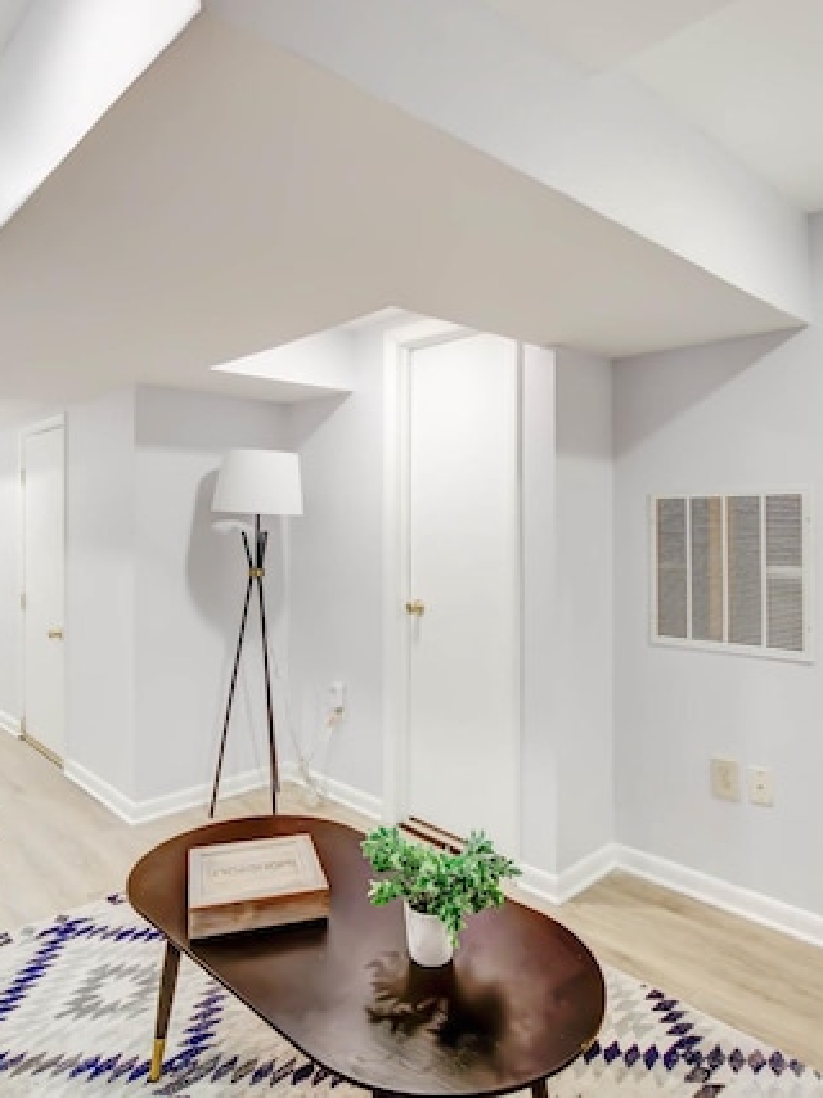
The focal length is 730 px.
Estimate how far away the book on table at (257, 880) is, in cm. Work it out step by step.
Opposite edges: (186, 896), (326, 876)
Actual size: about 30.3 cm
Size in pixels = sqrt((326 - 186)^2 + (896 - 876)^2) = 141 px
Distance = focal length * actual size / size in pixels = 730 * 30.3 / 141 = 156.9 cm
